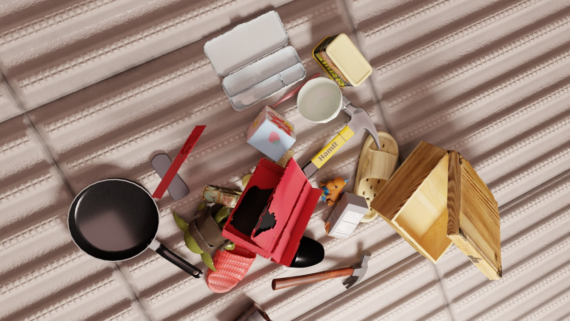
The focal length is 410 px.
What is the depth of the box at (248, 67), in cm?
100.4
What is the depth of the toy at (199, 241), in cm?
100.8
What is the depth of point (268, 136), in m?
0.960
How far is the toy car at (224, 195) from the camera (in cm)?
103.6
